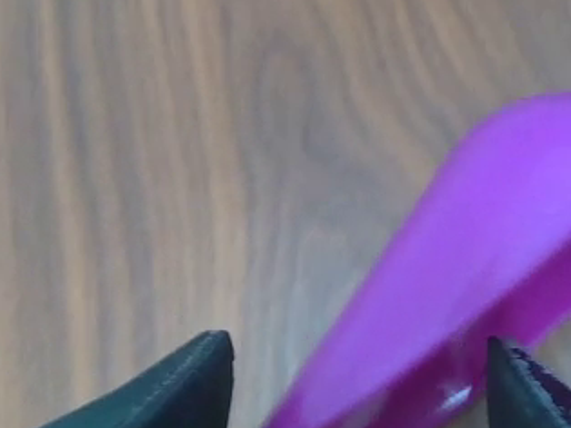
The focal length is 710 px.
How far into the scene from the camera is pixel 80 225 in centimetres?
23.1

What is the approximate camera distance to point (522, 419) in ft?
0.34

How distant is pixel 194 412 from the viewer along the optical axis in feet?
0.40

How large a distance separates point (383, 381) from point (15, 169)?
0.546 feet

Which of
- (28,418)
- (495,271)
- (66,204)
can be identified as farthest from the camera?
(66,204)

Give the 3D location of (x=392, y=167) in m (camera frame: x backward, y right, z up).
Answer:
(-0.199, 0.031, 0.013)

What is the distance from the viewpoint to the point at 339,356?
0.431 feet

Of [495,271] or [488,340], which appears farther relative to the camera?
[488,340]

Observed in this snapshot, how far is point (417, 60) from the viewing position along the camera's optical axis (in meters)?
0.21

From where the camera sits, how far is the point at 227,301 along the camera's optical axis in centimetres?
20.4

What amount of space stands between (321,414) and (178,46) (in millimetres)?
150

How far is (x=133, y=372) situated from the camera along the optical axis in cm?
20.7

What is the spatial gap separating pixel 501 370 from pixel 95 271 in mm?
138

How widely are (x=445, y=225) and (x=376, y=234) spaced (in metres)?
0.06

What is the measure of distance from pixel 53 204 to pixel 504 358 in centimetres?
16.1

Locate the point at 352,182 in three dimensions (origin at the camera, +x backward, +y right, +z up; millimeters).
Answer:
(-202, 20, 9)

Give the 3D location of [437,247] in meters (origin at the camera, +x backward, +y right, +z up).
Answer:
(-0.130, 0.029, -0.006)

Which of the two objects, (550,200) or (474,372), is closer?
(550,200)

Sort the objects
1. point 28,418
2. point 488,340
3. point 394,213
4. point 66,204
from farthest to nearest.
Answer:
1. point 66,204
2. point 28,418
3. point 394,213
4. point 488,340

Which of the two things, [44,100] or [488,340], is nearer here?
[488,340]

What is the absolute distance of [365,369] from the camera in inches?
5.03

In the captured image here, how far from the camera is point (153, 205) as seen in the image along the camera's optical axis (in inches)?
8.80

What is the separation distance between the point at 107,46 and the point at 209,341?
14.5 cm
